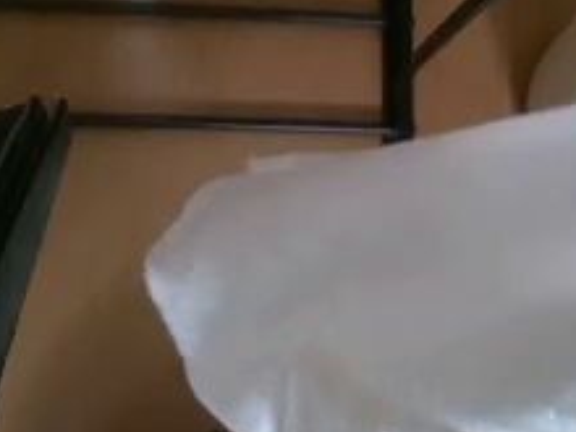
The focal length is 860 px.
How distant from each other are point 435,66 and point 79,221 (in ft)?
1.883

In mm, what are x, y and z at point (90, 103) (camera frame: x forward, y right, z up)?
(1216, -278, 162)

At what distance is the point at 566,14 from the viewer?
4.397ft

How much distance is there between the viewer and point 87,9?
122.6 centimetres

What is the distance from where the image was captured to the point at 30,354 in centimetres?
117.1

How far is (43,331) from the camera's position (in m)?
1.180

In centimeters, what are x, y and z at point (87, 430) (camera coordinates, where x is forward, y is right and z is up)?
(117.6, -26.6, -28.4)

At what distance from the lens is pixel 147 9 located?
123.5cm

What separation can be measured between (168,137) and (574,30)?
58.0cm

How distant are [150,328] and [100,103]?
1.064 feet

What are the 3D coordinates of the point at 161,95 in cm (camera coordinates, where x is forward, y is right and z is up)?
(123.4, -18.1, 17.6)

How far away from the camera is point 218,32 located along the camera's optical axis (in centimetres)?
125.7

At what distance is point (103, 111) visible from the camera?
121.8 cm

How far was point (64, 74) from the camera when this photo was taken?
4.000 ft

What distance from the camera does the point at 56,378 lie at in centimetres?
117.8
